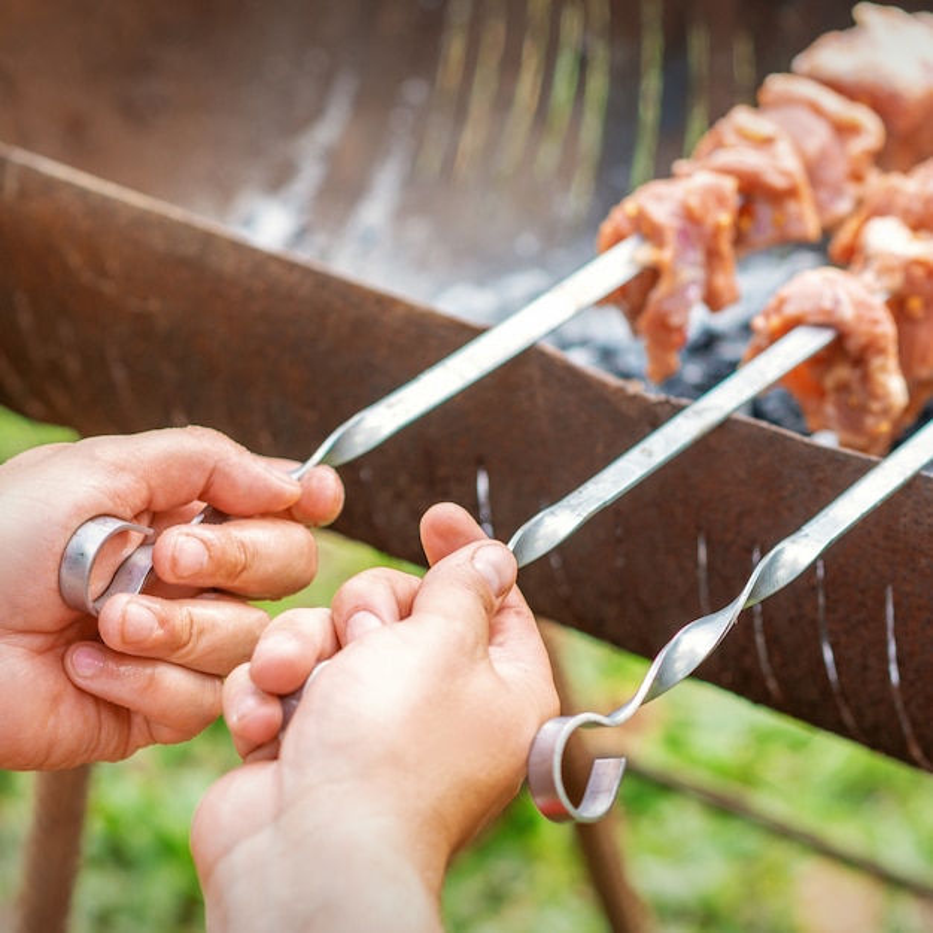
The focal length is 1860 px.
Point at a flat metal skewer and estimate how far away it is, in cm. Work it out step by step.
Location: (380, 410)
Edge pixels: (63, 593), (644, 258)
Size in the image = √((644 - 63)² + (593 - 258)²) = 671 px
Physical size ≈ 19.2 cm
Distance = focal length · physical size / size in the image = 1860 · 19.2 / 671 = 53.2 cm
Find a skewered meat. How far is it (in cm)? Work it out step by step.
Location: (675, 258)
Edge pixels: (653, 380), (692, 175)
Size in the image = √((692 - 653)² + (380 - 175)²) = 209 px
Physical size ≈ 7.6 cm
Distance = focal length · physical size / size in the image = 1860 · 7.6 / 209 = 67.6 cm
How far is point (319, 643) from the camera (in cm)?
44.4
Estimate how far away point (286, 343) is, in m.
0.62
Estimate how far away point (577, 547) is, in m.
0.60
